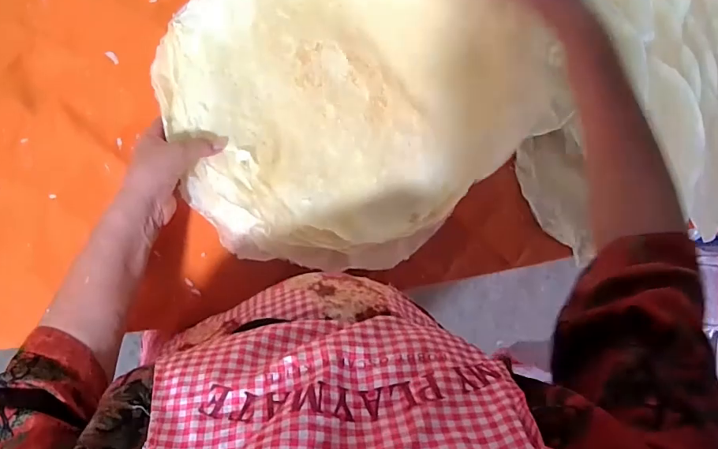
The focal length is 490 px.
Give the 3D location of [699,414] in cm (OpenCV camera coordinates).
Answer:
(21.0, 10.4, 21.8)

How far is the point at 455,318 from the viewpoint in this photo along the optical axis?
1561 millimetres

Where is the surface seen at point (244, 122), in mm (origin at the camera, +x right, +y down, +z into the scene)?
(-124, -113, 516)

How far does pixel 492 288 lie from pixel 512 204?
39.88 inches

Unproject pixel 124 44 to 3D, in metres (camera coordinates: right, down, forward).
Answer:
(-0.262, -0.215, 0.487)

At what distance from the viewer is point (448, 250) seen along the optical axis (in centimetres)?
66.1

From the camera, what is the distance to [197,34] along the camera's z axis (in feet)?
1.642

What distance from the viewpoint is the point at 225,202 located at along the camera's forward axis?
51.3cm

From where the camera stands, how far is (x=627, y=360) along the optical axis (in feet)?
0.909

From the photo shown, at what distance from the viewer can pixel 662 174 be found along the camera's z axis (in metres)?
0.347

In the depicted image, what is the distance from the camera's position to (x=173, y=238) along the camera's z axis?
50.8 cm

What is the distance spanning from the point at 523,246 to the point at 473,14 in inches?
16.02

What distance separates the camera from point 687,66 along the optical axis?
0.942 meters

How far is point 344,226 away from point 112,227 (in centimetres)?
26.1

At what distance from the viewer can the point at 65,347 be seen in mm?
312
